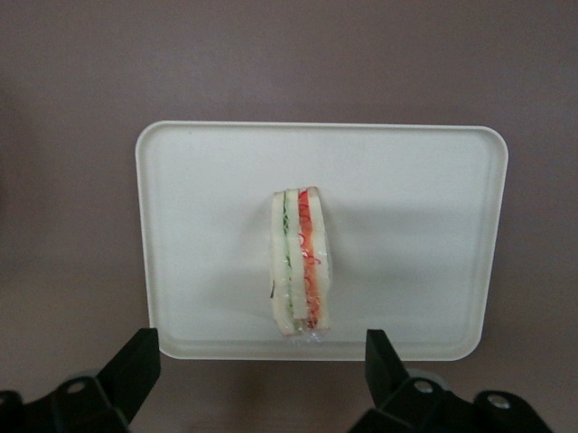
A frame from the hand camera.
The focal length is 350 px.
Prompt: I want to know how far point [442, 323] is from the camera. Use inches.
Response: 16.0 inches

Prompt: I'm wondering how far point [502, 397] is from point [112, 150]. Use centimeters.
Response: 38.3 centimeters

